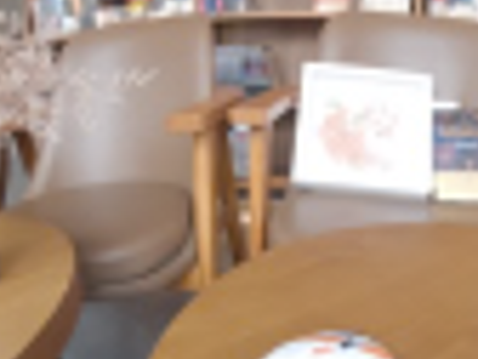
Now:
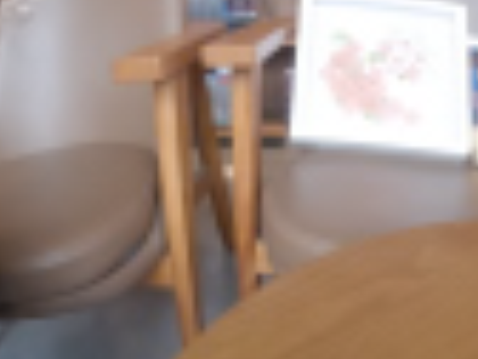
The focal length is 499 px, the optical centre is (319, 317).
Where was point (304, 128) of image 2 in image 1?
[303, 174]
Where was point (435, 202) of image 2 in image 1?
[396, 225]
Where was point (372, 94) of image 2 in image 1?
[356, 147]
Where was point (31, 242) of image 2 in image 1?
[95, 242]
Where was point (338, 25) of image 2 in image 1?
[331, 95]
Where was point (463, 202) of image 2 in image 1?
[418, 225]
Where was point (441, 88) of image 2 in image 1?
[409, 143]
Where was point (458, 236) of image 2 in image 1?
[391, 230]
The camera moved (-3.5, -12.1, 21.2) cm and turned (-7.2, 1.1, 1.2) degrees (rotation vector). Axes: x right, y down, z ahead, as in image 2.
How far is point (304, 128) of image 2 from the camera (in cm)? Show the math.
Same point in image 1: (303, 174)
Lens distortion: too large to triangulate
Depth by eye ≈ 73.7 cm
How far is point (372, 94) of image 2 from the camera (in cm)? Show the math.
Same point in image 1: (356, 147)
Lens distortion: too large to triangulate
Depth by eye ≈ 73.5 cm
